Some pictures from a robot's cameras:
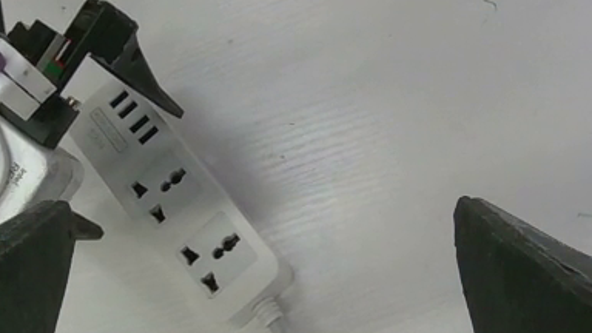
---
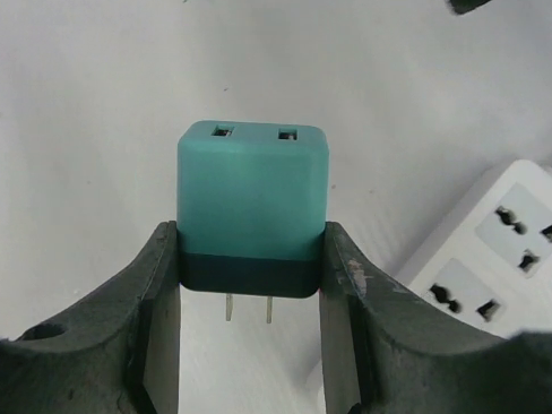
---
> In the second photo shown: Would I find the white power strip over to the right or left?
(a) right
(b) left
(a) right
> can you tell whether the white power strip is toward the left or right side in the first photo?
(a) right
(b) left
(b) left
